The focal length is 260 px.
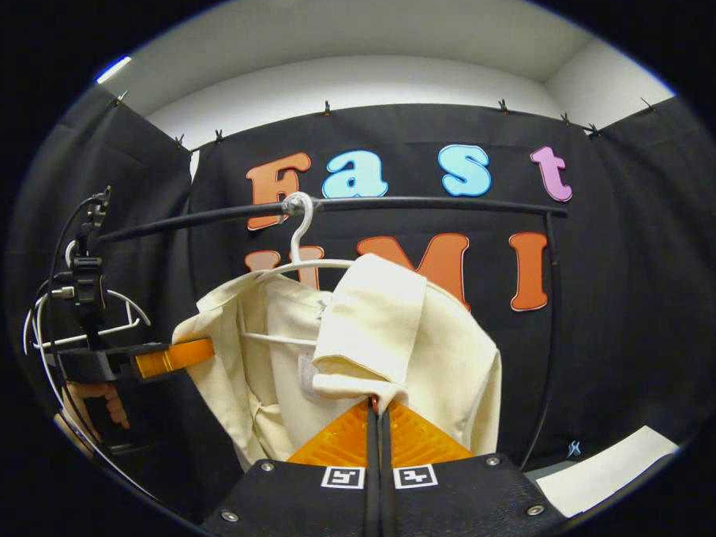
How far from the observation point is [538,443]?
0.67m

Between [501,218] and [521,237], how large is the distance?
0.11 metres

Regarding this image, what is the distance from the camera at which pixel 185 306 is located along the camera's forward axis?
3.024ft

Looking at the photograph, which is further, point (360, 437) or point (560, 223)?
point (560, 223)

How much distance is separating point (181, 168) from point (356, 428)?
1.45m

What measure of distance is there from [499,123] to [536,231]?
64.2 cm

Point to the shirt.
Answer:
(418, 360)

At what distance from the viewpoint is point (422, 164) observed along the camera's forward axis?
0.92m

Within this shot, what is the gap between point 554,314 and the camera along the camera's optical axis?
1.202ft

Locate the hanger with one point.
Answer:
[295,261]

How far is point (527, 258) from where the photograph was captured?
799 millimetres

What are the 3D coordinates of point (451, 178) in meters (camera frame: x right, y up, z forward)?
(0.363, 0.412, 0.895)

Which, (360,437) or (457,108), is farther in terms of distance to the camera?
(457,108)

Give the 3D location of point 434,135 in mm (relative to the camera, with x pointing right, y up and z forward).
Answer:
(324, 669, 930)

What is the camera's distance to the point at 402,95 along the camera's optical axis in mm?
1029

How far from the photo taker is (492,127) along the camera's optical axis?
0.89m

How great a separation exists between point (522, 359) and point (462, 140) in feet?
3.48

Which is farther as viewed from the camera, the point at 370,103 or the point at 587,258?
the point at 370,103

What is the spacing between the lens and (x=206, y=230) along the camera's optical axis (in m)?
0.99
